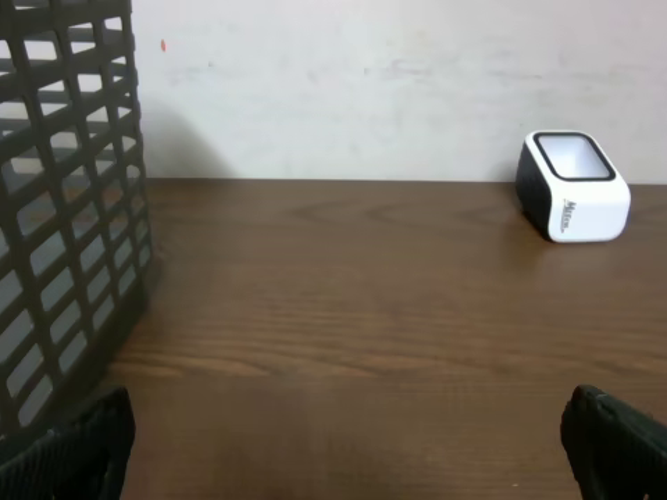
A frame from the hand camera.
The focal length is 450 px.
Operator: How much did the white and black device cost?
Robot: The photo cannot show its price.
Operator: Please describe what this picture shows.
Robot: The picture shows a brown wooden surface against a pale wall, with a grey lattice-sided basket, a small white and black device, and two dark gripper fingers at the lower edges.
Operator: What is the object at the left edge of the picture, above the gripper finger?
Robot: It is a grey plastic basket with rectangular openings in its sides.
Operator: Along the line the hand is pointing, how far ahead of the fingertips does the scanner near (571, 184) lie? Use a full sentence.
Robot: The approach depth from the fingertips to the scanner near (571, 184) is about 37.5 cm.
